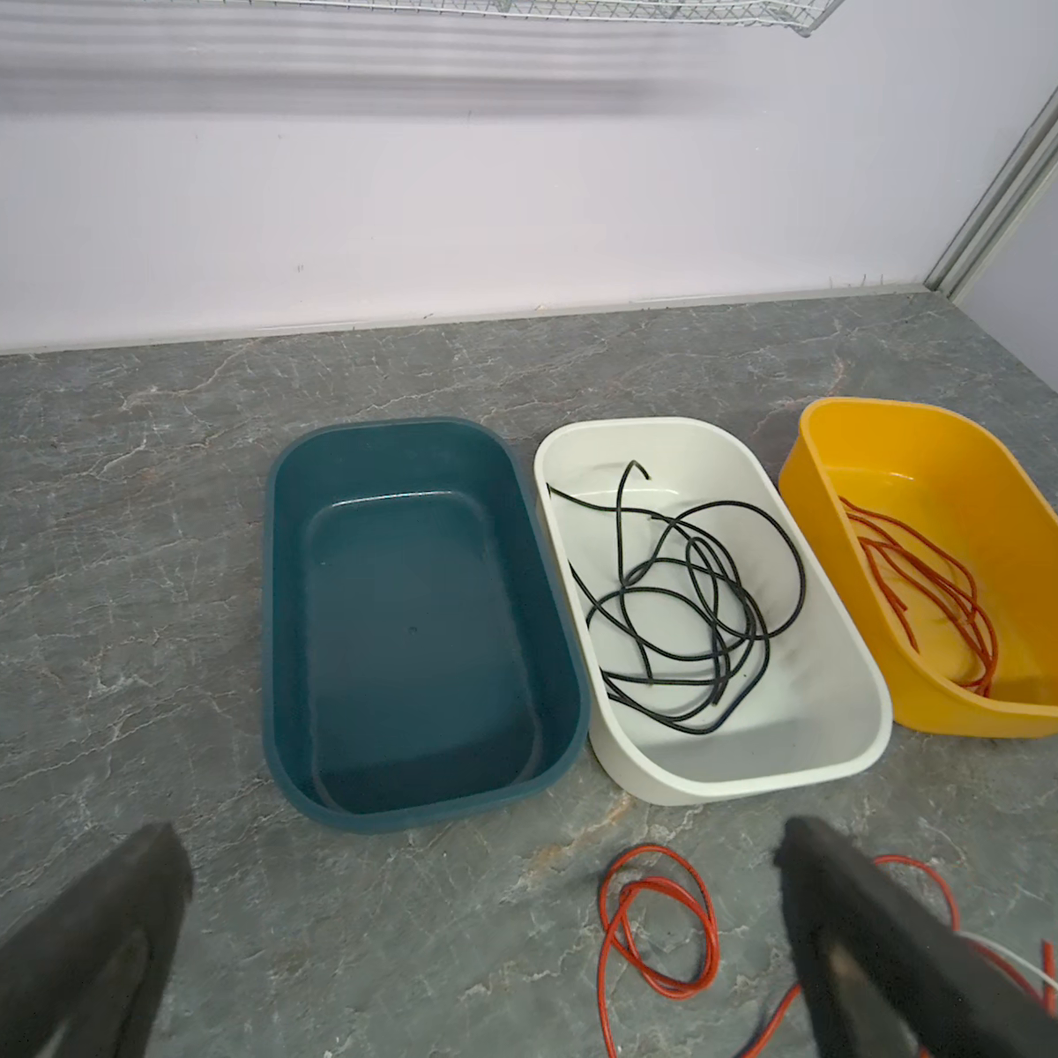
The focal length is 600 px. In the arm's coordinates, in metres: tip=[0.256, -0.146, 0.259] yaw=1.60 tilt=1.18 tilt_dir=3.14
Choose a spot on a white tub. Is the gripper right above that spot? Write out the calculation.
White tub: pixel (808, 729)
Where the gripper would land: (415, 1005)
Offset right in the picture ≈ 0.233 m
Offset up in the picture ≈ 0.124 m
Picture right, in the arm's axes = (cos(yaw), sin(yaw)) = (cos(1.60), sin(1.60)) = (-0.029, 1.000)
Picture up, in the arm's axes = (-sin(yaw), cos(yaw)) = (-1.000, -0.029)
Move = offset right · picture right + offset up · picture up = 0.233 · (-0.029, 1.000) + 0.124 · (-1.000, -0.029) = (-0.131, 0.229) m
Goal = tip + move = (0.256, -0.146) + (-0.131, 0.229) = (0.125, 0.083) m
Length of the move = √((-0.131)² + 0.229²) = 0.264 m
Lined up (within 0.02 m)? 0.264 ≥ 0.02, so no
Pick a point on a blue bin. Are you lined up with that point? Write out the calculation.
Blue bin: pixel (427, 681)
Where the gripper would land: (415, 1005)
Offset right in the picture ≈ -0.001 m
Offset up in the picture ≈ 0.150 m
Picture right, in the arm's axes = (cos(yaw), sin(yaw)) = (cos(1.60), sin(1.60)) = (-0.029, 1.000)
Picture up, in the arm's axes = (-sin(yaw), cos(yaw)) = (-1.000, -0.029)
Move = offset right · picture right + offset up · picture up = -0.001 · (-0.029, 1.000) + 0.150 · (-1.000, -0.029) = (-0.150, -0.005) m
Goal = tip + move = (0.256, -0.146) + (-0.150, -0.005) = (0.106, -0.151) m
Length of the move = √((-0.150)² + (-0.005)²) = 0.150 m
Lined up (within 0.02 m)? 0.150 ≥ 0.02, so no
